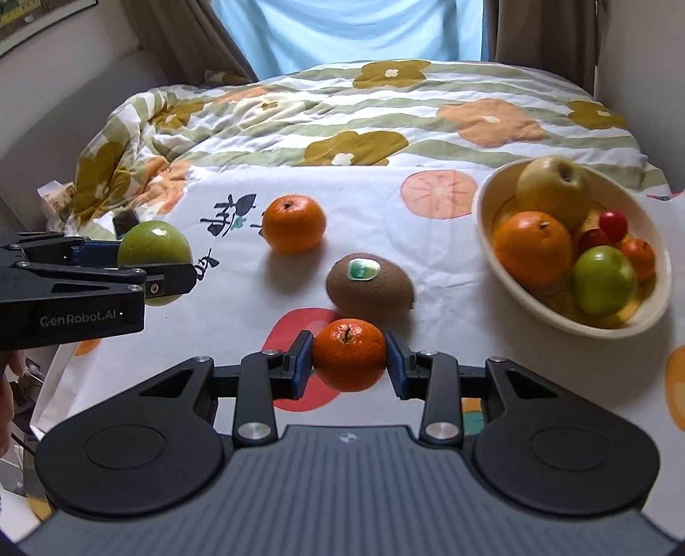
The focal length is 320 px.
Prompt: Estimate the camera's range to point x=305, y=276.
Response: 10.7 inches

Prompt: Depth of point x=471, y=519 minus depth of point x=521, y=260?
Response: -6.3 inches

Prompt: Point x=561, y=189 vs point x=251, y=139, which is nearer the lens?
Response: point x=561, y=189

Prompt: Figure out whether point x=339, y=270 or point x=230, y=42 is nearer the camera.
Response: point x=339, y=270

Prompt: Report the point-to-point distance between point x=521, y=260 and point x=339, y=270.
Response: 5.0 inches

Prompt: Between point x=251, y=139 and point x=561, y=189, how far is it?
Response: 34.3 inches

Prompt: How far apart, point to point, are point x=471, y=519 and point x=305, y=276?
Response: 9.7 inches

